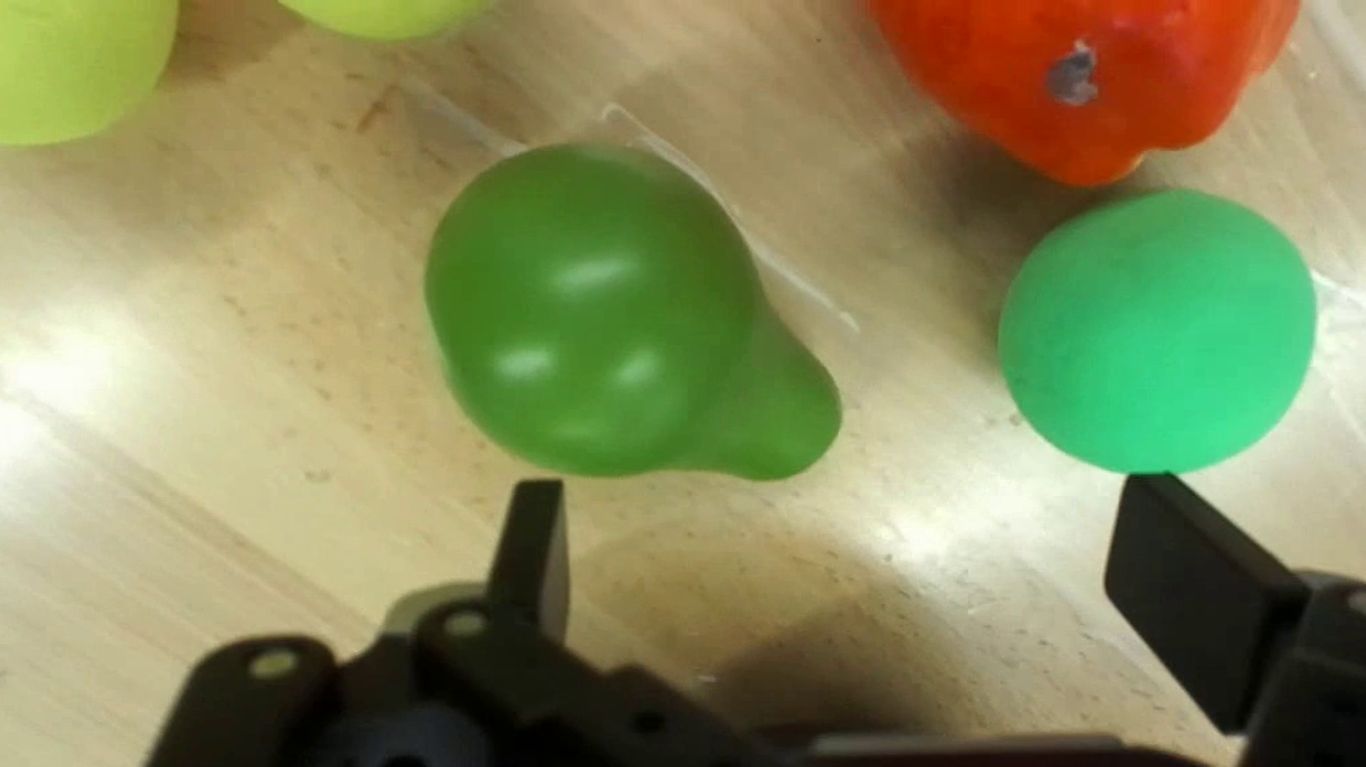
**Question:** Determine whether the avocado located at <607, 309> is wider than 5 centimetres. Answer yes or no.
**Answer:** Yes.

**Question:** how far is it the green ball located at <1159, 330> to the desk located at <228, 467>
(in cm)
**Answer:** Looks like 21.3 centimetres.

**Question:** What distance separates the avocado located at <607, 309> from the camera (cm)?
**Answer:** I'd say 18.1 centimetres.

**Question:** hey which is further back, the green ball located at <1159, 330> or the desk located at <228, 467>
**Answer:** The desk is the farther one.

